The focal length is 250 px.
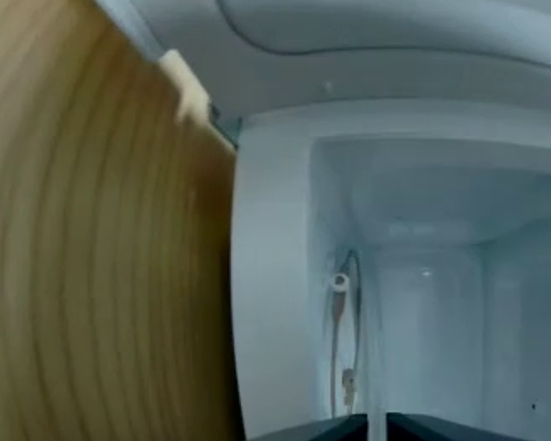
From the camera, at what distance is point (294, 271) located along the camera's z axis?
10.0 centimetres

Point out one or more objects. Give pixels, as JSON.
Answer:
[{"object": "turntable plate", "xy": [366, 372]}]

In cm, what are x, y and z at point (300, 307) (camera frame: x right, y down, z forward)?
(0.9, 3.3, 9.5)

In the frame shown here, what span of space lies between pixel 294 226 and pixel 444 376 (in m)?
0.264

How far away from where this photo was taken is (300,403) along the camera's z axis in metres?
0.085

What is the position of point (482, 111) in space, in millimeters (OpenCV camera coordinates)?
(71, -47, 75)

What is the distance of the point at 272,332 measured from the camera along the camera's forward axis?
97mm

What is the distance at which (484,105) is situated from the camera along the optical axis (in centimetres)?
7.4

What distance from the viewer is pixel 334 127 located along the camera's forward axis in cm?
9.5

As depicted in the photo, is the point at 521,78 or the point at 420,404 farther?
the point at 420,404

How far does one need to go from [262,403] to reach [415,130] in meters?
0.124

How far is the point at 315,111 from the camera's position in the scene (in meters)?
0.099

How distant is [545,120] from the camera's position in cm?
6.4

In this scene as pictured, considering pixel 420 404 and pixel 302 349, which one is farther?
pixel 420 404

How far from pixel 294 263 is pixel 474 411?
0.305 metres

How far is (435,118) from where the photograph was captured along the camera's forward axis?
0.268ft

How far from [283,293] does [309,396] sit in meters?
0.043
